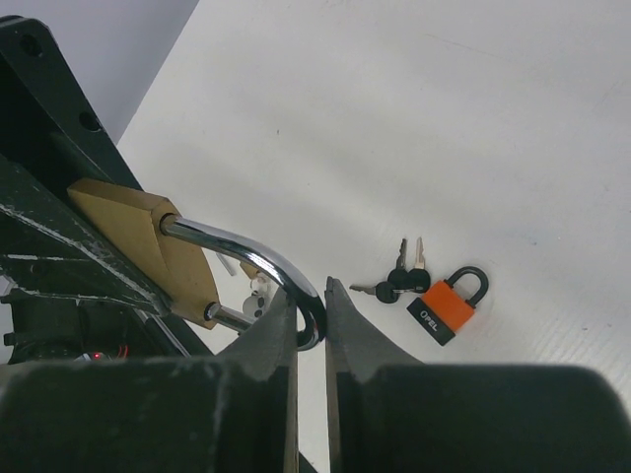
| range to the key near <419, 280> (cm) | 37 |
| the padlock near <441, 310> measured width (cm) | 4 |
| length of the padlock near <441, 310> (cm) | 7 |
